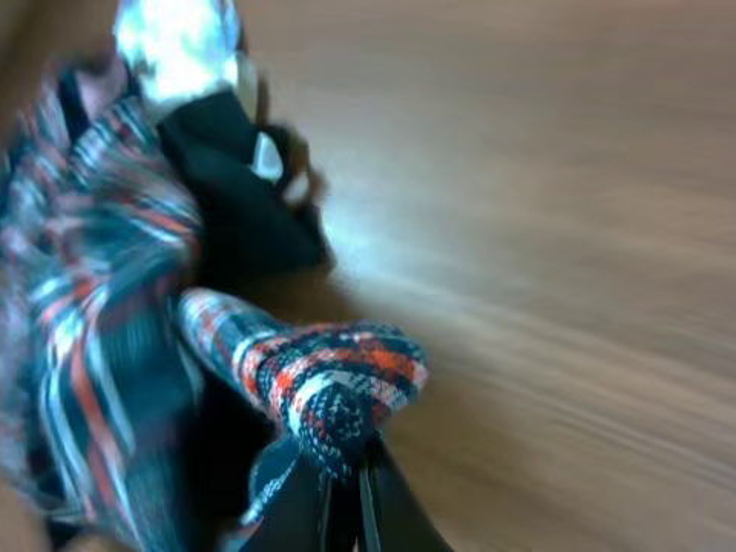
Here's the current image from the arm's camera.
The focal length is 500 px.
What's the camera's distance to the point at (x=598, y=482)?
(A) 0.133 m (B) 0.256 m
B
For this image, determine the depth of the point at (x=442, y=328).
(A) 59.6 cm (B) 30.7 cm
B
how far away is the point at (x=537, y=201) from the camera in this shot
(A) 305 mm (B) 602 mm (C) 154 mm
A
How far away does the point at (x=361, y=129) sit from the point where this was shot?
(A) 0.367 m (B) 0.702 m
A
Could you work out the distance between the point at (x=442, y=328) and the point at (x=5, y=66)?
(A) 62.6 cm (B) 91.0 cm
A
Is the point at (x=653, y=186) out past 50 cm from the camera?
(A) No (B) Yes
A
